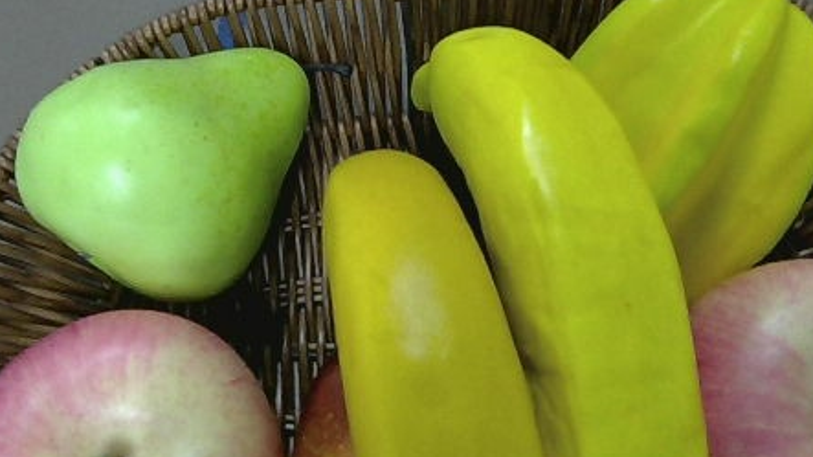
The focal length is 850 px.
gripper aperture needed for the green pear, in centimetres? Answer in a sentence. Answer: That'd be about 7.2 cm.
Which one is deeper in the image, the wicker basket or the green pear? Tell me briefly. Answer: Looks like the wicker basket.
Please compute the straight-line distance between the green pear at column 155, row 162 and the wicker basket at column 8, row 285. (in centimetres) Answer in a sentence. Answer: It comes to 8.4 cm.
